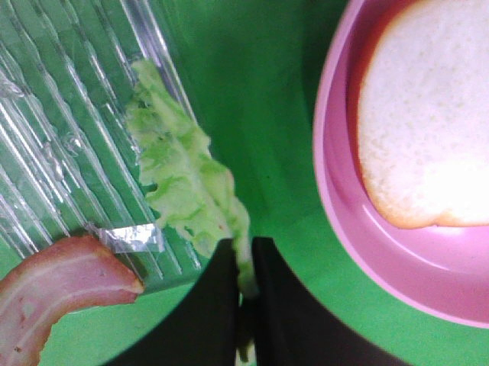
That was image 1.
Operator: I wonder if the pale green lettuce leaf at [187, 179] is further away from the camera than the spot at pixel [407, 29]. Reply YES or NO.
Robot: YES
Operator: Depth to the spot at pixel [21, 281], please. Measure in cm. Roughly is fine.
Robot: 19 centimetres
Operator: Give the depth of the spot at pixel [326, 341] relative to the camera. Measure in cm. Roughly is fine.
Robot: 7 centimetres
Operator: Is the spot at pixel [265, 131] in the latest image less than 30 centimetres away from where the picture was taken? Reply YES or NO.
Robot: YES
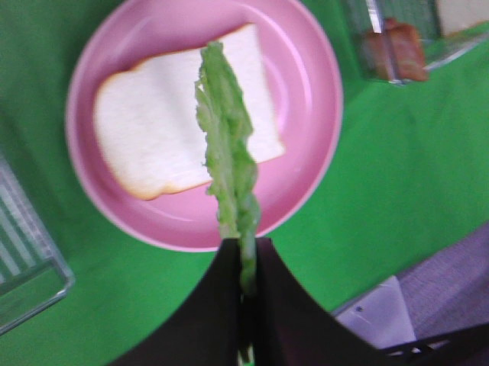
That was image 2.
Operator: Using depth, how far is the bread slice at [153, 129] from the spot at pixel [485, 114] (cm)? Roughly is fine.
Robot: 36 centimetres
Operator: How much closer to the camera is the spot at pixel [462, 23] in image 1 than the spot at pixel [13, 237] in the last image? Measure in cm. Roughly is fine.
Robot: 15 centimetres
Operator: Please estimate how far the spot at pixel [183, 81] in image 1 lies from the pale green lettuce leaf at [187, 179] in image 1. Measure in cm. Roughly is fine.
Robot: 4 centimetres
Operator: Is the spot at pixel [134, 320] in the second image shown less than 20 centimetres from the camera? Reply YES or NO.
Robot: NO
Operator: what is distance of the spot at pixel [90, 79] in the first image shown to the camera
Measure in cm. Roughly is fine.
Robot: 16 centimetres
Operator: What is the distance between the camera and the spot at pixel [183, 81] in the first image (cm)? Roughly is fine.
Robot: 16 centimetres
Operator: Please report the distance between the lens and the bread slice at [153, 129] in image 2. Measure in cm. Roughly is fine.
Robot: 27 centimetres
